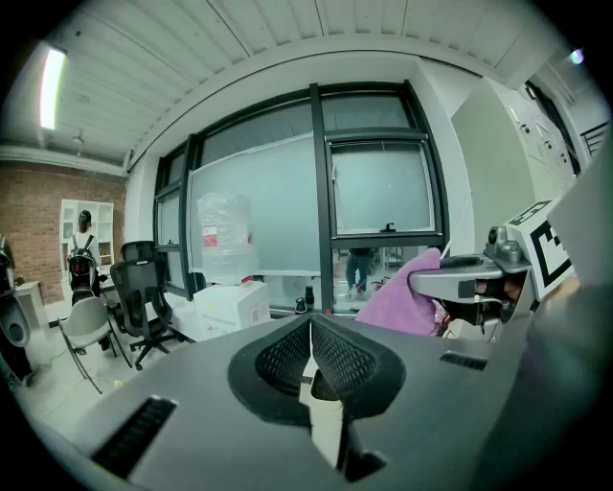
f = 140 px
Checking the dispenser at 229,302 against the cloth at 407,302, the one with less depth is the cloth.
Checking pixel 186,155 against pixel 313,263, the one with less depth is pixel 313,263.
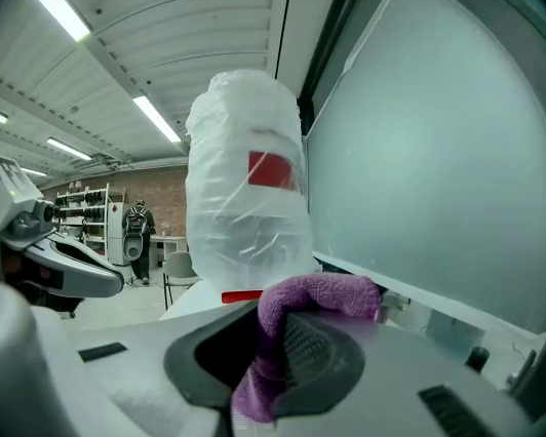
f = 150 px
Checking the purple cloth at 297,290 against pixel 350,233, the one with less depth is the purple cloth at 297,290.
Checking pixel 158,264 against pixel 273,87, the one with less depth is pixel 273,87.
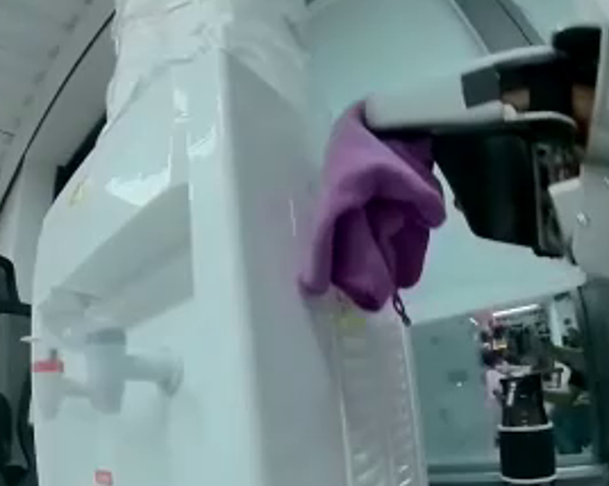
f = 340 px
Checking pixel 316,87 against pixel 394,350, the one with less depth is pixel 394,350.
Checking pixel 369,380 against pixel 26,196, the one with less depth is pixel 369,380.
